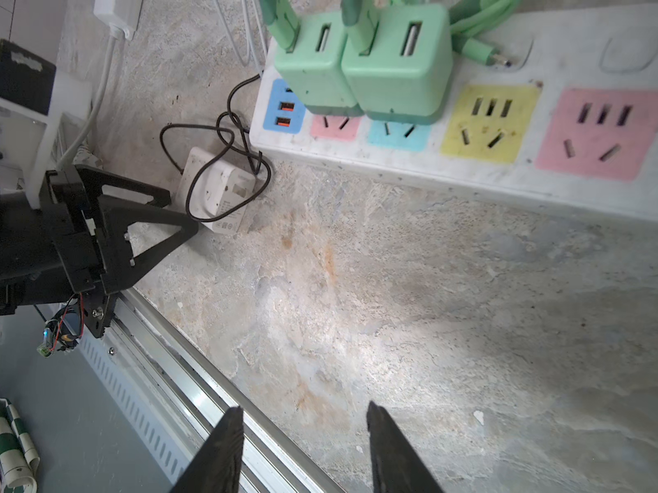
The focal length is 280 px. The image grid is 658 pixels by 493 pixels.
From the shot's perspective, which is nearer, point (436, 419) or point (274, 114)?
point (436, 419)

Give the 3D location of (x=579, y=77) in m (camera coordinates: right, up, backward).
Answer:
(0.108, 0.069, -0.137)

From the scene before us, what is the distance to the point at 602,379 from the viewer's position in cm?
14.7

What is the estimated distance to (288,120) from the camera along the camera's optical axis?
20.1 cm

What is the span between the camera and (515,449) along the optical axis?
0.518ft

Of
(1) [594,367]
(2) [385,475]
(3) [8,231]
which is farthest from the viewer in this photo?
(3) [8,231]

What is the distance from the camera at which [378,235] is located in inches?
7.86

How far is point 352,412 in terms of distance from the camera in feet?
0.649

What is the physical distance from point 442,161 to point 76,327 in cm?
47.0

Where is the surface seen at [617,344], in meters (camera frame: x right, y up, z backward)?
(0.140, -0.045, -0.147)

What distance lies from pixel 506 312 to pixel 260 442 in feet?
0.694

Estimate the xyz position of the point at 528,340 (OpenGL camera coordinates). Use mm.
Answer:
(109, -49, -160)

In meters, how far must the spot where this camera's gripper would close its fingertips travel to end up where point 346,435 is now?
0.133

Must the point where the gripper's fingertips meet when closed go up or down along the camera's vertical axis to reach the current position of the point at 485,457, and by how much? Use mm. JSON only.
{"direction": "down", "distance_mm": 59}

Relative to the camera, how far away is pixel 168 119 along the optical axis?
0.308 metres

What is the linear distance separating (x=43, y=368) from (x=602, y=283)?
0.695 m

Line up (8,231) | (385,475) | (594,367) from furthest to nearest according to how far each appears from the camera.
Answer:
(8,231)
(594,367)
(385,475)

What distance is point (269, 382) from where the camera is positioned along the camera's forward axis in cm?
22.9

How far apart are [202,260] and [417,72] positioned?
9.41 inches

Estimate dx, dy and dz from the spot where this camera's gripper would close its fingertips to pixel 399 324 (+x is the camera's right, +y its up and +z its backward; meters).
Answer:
(0.056, 0.006, -0.099)

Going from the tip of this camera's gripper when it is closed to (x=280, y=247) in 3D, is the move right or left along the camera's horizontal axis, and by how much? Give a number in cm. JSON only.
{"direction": "left", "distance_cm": 3.3}

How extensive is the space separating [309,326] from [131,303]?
24.9cm

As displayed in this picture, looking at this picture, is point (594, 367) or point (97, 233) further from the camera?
point (97, 233)

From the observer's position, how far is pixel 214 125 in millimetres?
276

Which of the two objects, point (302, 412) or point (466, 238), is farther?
point (302, 412)

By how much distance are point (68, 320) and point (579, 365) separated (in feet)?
1.722

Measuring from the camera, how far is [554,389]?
0.154m
